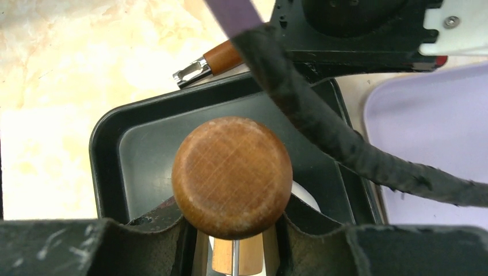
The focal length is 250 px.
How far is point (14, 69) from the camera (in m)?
0.28
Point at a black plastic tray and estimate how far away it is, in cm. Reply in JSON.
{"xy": [141, 131], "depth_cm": 25.8}
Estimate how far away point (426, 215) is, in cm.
22.2
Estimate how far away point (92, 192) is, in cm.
25.5
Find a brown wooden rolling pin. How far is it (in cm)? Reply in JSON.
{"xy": [232, 175], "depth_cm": 7.5}
